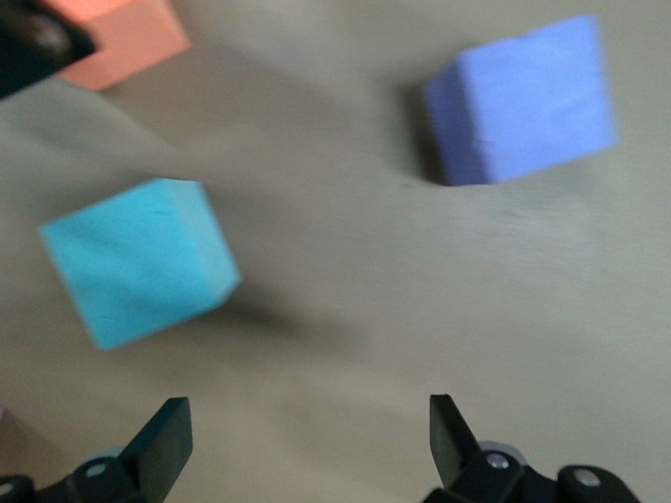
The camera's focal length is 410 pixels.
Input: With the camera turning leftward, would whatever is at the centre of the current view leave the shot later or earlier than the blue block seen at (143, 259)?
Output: earlier
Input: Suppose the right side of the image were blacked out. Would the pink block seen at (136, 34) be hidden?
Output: no
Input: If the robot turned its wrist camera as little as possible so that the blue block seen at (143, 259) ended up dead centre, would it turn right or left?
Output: left
